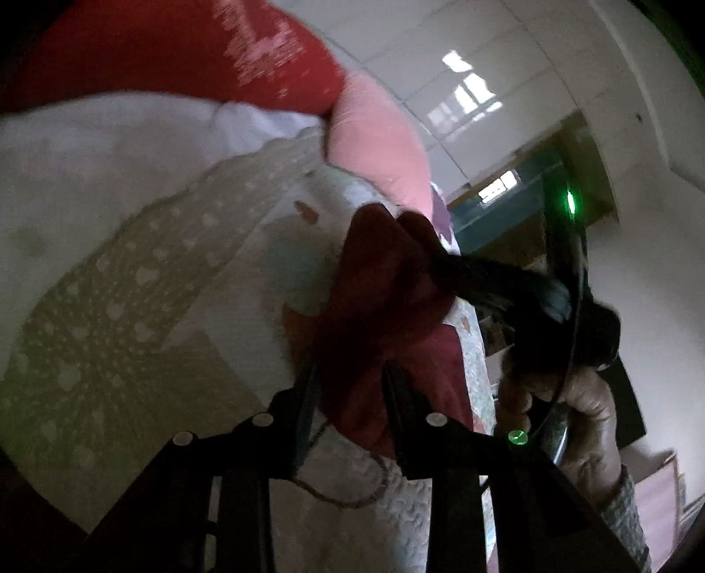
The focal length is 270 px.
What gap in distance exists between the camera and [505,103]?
4.653 feet

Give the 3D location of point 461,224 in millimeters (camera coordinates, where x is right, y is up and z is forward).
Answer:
(1360, 909, 3085)

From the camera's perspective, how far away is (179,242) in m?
0.195

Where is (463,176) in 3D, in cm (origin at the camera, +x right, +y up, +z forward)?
(91.2, 98.8, 191.8)

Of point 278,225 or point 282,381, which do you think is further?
point 278,225

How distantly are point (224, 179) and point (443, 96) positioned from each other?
6.532 ft

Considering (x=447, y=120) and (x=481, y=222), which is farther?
(x=481, y=222)

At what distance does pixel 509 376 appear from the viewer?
13.2 centimetres

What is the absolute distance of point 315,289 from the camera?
305mm

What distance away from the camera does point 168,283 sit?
0.173 metres

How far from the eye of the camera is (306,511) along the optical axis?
0.540 feet

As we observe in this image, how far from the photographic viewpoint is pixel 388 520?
20.7cm

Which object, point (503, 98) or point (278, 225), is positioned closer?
point (278, 225)

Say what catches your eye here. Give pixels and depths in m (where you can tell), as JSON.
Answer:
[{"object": "dark red garment", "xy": [388, 299]}, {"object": "bed", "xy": [132, 263], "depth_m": 0.153}]

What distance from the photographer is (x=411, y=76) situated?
1430 mm

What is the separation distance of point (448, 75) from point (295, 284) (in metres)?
2.068

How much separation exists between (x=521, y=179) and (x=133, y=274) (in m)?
3.431

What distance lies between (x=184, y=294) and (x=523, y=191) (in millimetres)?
3444
